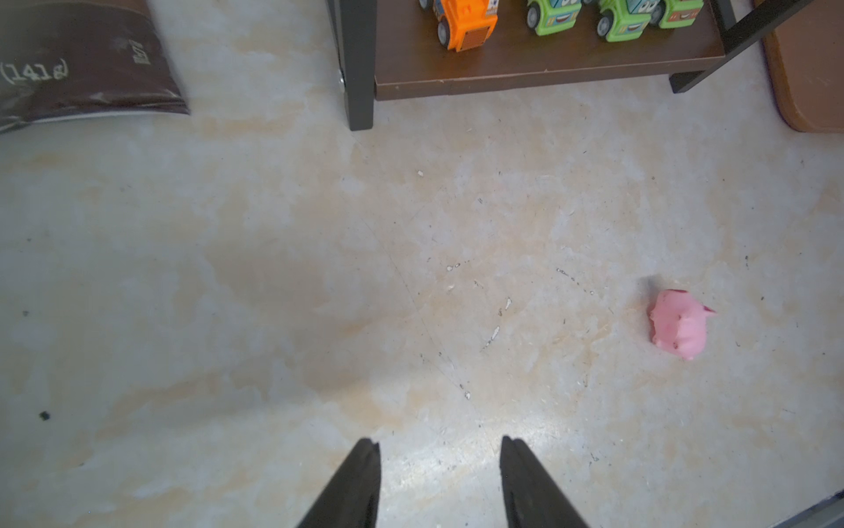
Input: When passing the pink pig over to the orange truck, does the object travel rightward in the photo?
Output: no
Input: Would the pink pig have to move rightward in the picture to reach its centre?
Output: no
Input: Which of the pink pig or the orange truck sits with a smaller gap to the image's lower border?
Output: the pink pig
